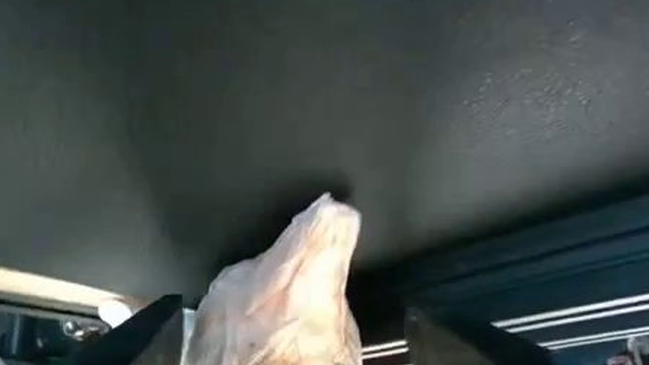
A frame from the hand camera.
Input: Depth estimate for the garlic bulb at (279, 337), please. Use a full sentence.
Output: The camera is separated from the garlic bulb at (279, 337) by 4.3 inches.
